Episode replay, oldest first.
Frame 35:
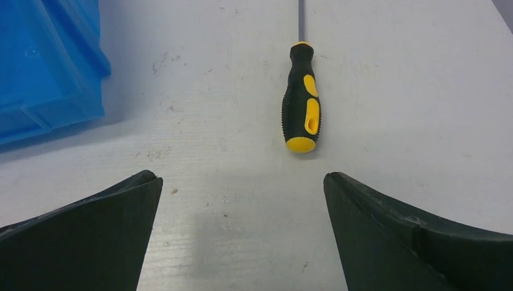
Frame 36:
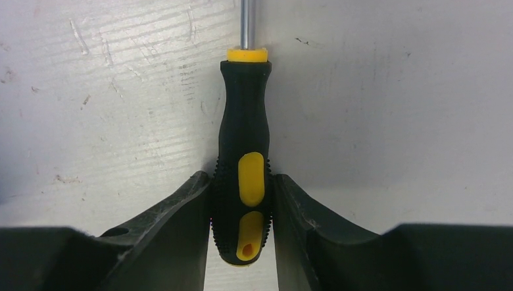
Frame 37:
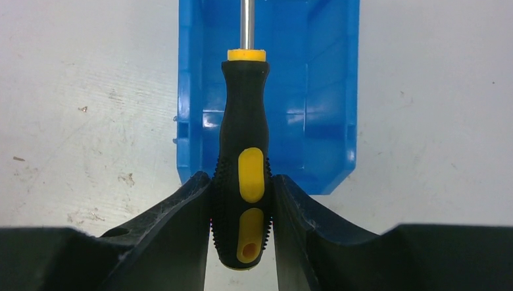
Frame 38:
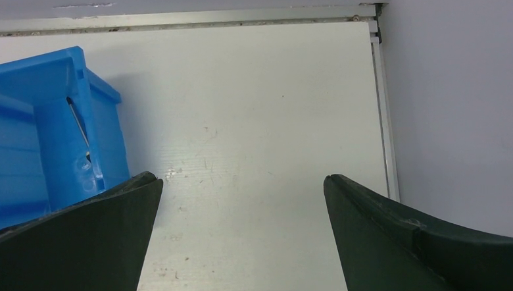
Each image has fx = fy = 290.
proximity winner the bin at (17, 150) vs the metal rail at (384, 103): the bin
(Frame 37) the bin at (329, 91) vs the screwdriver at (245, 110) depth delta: 16.2 cm
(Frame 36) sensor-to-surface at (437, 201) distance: 15.8 cm
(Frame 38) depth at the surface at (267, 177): 43.9 cm
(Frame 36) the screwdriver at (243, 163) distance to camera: 12.3 cm
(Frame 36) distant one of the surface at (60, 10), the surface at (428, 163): the surface at (428, 163)
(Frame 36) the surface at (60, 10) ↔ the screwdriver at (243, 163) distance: 10.1 cm
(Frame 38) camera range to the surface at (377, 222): 9.3 cm
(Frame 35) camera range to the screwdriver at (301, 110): 20.8 cm
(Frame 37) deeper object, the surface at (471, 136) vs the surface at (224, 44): the surface at (471, 136)
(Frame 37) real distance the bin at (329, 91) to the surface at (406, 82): 15.0 cm
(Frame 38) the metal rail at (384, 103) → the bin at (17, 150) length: 55.7 cm
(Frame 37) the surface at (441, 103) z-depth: 37.7 cm
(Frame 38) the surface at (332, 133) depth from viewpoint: 45.1 cm
